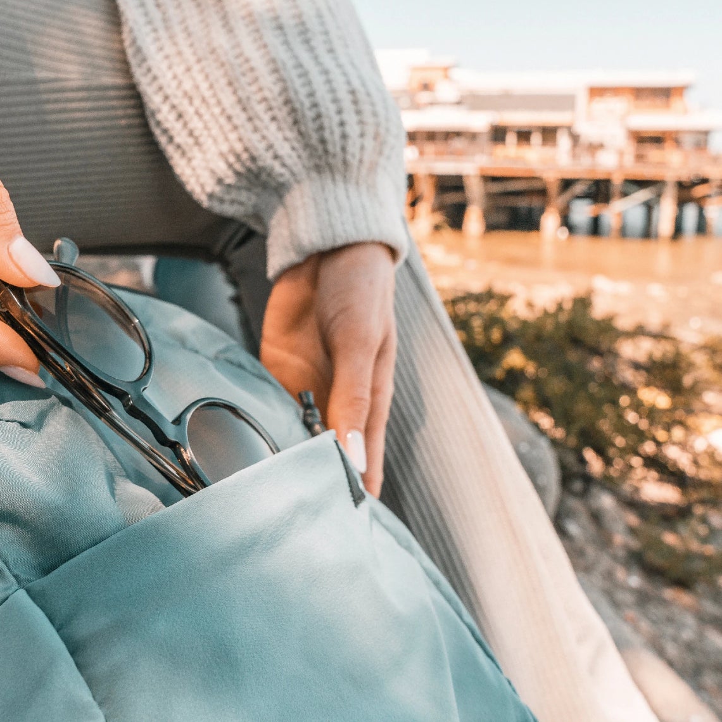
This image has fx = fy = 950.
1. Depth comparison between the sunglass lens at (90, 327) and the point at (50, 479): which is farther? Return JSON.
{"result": "sunglass lens at (90, 327)"}
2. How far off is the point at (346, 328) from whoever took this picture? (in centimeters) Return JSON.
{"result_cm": 44}
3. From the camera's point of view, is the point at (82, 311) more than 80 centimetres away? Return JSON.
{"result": false}
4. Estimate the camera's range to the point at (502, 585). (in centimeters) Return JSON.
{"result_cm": 49}
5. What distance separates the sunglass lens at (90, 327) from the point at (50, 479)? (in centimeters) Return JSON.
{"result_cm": 7}
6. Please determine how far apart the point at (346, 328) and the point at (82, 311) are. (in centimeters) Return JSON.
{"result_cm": 15}
